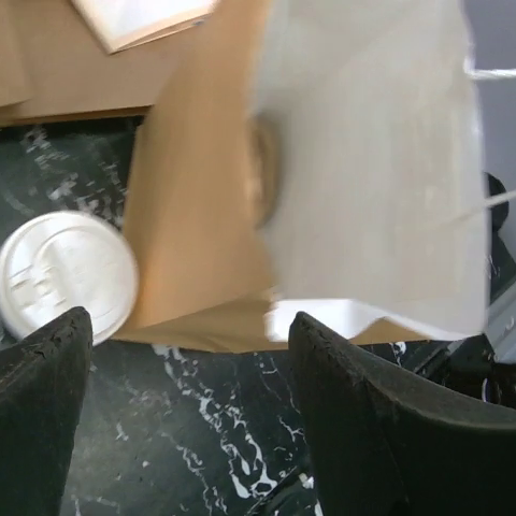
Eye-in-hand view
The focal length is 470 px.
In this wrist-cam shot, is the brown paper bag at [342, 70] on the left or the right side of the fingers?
Right

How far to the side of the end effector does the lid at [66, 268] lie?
7.8 cm to the left

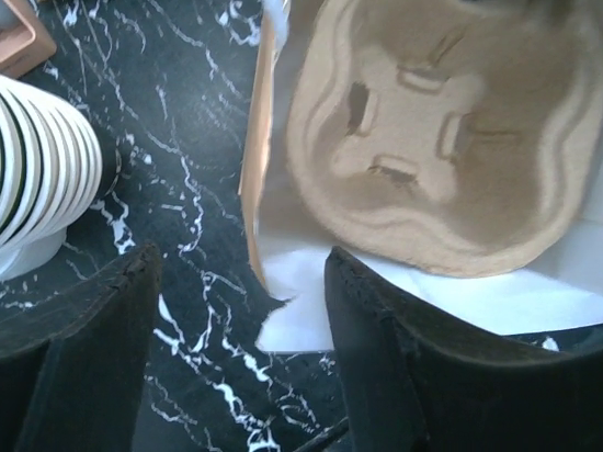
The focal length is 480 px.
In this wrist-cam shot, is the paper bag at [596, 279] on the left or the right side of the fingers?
Right

